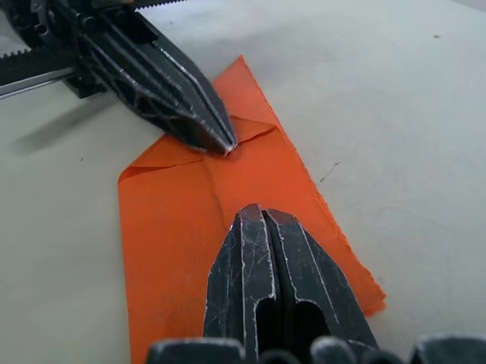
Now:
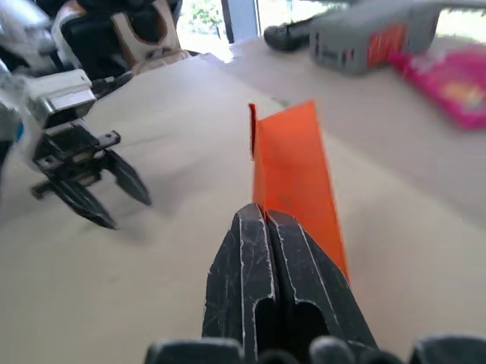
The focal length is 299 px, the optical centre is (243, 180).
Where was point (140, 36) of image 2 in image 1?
out of view
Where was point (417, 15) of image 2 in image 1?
out of view
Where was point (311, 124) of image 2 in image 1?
out of view
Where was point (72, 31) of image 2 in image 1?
out of view
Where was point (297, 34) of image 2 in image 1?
out of view
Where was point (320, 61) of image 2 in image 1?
out of view
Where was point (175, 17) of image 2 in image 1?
out of view
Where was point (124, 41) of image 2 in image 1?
out of view
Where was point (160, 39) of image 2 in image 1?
out of view
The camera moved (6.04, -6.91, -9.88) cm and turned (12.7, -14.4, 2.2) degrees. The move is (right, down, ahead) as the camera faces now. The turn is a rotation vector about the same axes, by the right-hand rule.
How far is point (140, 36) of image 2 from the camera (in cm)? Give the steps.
In image 1: out of view, so can't triangulate
Depth ≈ 102.0 cm
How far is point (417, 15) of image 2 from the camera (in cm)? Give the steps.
In image 1: out of view, so can't triangulate
Depth ≈ 45.8 cm
